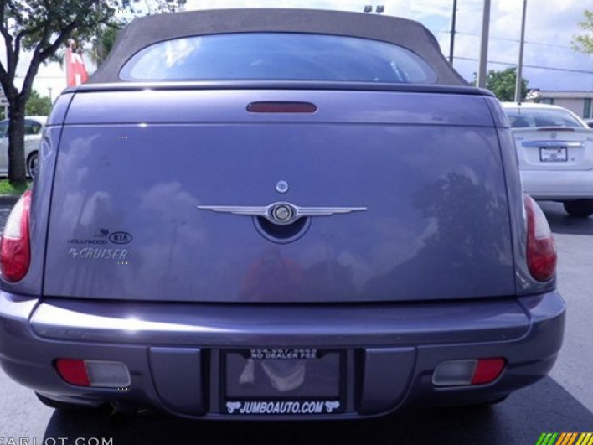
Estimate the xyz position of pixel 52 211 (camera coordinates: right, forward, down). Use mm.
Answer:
(-806, 2188, -36)

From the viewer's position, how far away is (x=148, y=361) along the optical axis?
2.06 m

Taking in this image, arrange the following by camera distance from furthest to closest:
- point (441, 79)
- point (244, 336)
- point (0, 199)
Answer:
point (0, 199) > point (441, 79) > point (244, 336)

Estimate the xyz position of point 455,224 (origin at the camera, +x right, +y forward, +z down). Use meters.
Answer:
(0.52, 2.20, 0.01)

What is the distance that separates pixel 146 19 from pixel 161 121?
1508 millimetres

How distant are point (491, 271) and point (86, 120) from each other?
1448 millimetres

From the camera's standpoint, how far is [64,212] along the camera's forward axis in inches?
85.6

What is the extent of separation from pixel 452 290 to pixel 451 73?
129cm

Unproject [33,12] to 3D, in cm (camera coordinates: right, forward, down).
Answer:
(-458, 1155, -365)

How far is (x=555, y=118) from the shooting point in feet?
30.3

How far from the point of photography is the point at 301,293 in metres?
2.13

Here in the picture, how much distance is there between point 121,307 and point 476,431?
175cm

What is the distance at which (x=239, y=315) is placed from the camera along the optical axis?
6.90 feet

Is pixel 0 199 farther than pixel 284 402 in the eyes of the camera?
Yes

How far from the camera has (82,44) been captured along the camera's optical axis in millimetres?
14624

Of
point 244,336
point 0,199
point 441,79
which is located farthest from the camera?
point 0,199

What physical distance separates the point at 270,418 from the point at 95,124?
3.71 feet

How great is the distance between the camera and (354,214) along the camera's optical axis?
2.14 meters

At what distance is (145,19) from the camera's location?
348cm

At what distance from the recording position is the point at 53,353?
6.92 ft

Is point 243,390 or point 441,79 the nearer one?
point 243,390

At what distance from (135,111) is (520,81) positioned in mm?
29427

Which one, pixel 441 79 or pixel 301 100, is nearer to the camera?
pixel 301 100
